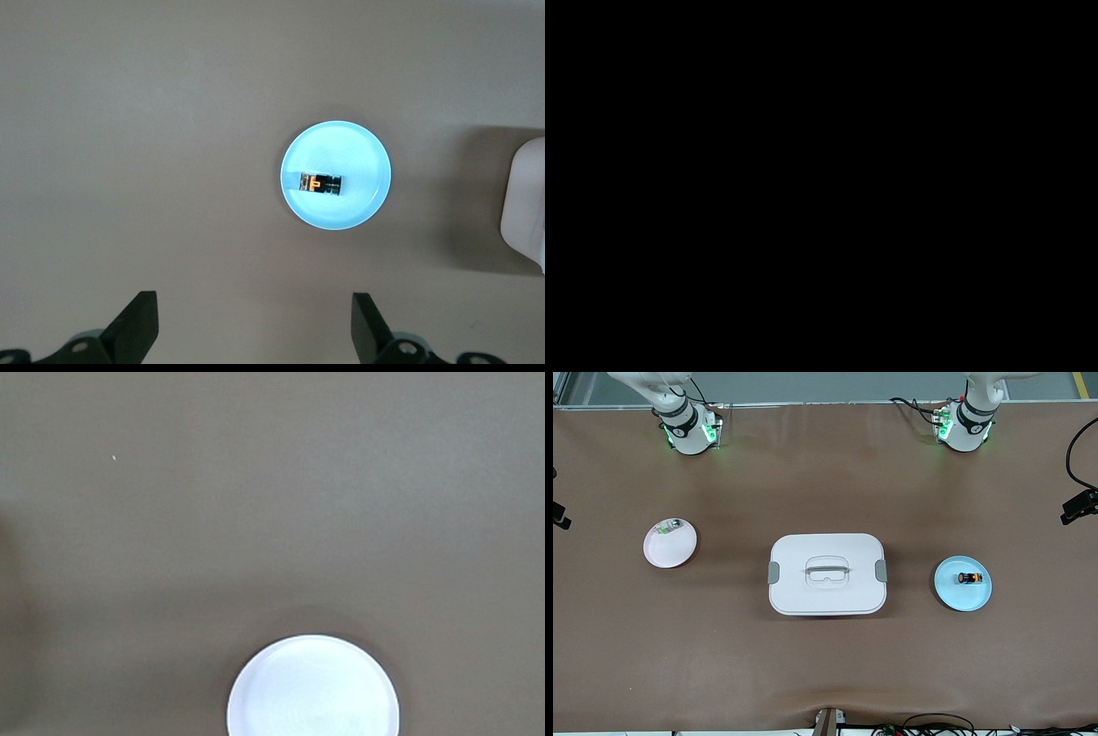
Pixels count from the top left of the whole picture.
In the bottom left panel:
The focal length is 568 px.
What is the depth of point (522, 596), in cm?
60.6
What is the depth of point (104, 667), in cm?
62.2
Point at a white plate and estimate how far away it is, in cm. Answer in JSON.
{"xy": [298, 705], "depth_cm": 61.4}
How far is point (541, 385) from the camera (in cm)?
58.4
